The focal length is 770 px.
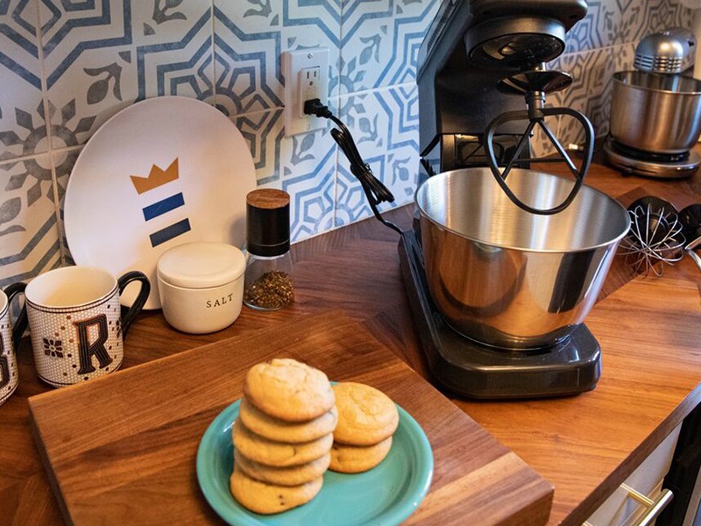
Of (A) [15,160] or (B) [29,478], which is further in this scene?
(A) [15,160]

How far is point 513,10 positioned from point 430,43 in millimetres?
217

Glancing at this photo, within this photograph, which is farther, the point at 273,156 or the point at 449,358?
the point at 273,156

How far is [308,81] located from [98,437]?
1.96 feet

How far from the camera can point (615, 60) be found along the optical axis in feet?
5.49

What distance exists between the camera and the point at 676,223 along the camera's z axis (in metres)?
1.21

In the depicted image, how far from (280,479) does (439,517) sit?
0.46 feet

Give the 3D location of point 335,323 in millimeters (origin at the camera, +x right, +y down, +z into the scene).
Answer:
(-18, 72, 906)

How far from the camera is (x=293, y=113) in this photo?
1.10 metres

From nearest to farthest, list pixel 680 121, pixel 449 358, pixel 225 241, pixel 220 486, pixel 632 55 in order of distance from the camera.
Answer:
pixel 220 486 → pixel 449 358 → pixel 225 241 → pixel 680 121 → pixel 632 55

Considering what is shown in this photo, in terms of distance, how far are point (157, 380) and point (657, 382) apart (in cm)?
58

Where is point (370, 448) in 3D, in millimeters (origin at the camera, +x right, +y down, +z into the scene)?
(17, 164, 677)

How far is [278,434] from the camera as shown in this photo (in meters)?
0.60

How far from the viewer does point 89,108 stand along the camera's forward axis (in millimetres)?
893

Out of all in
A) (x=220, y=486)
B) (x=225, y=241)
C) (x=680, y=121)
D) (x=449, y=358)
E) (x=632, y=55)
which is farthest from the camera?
(x=632, y=55)

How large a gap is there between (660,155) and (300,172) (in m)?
0.78

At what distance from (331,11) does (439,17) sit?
0.18 m

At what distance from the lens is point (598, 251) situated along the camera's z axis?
0.78m

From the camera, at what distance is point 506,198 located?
98 cm

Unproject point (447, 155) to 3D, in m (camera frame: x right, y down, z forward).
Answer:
(0.13, -0.15, 1.05)

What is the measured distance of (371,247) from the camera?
121 cm

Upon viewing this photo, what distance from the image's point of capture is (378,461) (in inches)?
26.8

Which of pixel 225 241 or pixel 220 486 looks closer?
pixel 220 486
